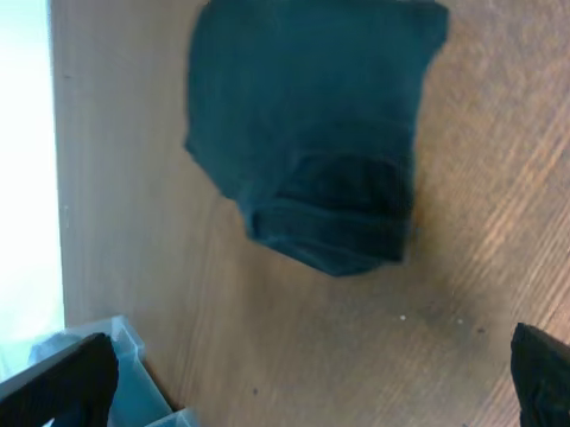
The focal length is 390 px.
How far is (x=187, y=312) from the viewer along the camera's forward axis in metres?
0.392

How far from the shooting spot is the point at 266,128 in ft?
0.688

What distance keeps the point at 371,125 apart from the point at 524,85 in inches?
2.48

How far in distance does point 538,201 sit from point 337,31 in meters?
0.116

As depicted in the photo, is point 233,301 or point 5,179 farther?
point 5,179

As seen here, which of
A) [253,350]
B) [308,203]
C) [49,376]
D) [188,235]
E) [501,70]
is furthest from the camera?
[188,235]

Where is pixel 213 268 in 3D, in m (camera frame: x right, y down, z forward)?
(-0.063, 0.049, 0.342)

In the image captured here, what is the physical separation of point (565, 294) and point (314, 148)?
12.6 cm

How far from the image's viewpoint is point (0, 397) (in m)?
0.065

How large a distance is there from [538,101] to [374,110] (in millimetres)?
65

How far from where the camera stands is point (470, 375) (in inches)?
7.49

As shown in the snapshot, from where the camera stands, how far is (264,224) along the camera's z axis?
0.720ft

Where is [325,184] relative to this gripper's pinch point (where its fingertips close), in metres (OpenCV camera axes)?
(0.017, -0.049, 0.093)

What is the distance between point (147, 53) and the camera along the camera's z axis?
0.358m

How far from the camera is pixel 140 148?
40.1cm

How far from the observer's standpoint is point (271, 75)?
0.662ft

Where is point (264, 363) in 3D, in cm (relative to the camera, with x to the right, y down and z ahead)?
(-1.7, 12.2, 31.3)

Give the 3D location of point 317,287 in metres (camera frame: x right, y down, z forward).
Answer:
(0.022, 0.049, 0.256)

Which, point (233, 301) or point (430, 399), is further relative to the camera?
point (233, 301)

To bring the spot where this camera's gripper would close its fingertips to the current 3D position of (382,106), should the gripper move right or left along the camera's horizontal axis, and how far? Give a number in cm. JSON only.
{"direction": "right", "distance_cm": 4.0}

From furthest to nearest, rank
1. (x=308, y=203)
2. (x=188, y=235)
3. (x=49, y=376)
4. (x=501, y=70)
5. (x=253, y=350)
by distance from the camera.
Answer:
1. (x=188, y=235)
2. (x=253, y=350)
3. (x=308, y=203)
4. (x=501, y=70)
5. (x=49, y=376)

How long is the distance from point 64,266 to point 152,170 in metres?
0.426

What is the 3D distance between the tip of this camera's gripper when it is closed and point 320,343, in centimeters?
17.9

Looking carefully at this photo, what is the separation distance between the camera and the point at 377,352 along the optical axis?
23.0 cm

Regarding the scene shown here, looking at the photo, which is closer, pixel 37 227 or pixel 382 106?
pixel 382 106

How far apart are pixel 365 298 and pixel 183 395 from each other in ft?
0.994

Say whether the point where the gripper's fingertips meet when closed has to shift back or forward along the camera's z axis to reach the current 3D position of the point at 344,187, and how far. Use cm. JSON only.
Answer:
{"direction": "forward", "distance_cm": 8.7}
